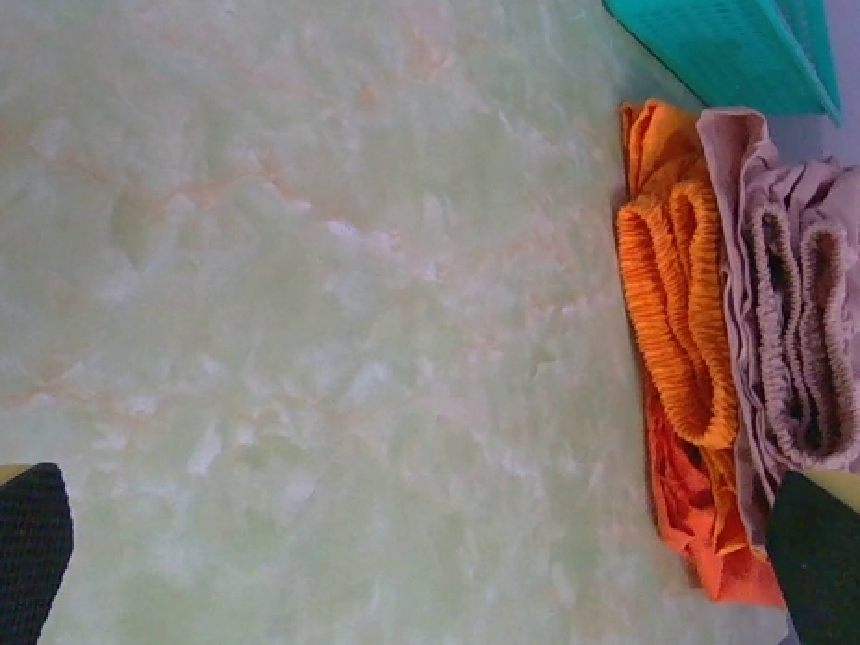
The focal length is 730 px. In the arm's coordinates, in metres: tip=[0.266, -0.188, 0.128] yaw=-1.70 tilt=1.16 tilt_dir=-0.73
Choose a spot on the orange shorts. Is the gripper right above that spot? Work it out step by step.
Orange shorts: at (677, 297)
Going straight down, the gripper lands at: (9, 464)
Error right in the image ≈ 0.373 m
Error up in the image ≈ 0.114 m
Image right, in the arm's axes = (cos(yaw), sin(yaw)) = (cos(-1.70), sin(-1.70)) = (-0.129, -0.992)
Image up, in the arm's axes = (-sin(yaw), cos(yaw)) = (0.992, -0.129)
Move = error right × image right + error up × image up = 0.373 × (-0.129, -0.992) + 0.114 × (0.992, -0.129) = (0.065, -0.385) m
Goal = tip + move = (0.266, -0.188) + (0.065, -0.385) = (0.331, -0.573) m
Distance to move = √(0.065² + (-0.385)²) = 0.390 m
Lined up (within 0.02 m)? 0.390 ≥ 0.02, so no
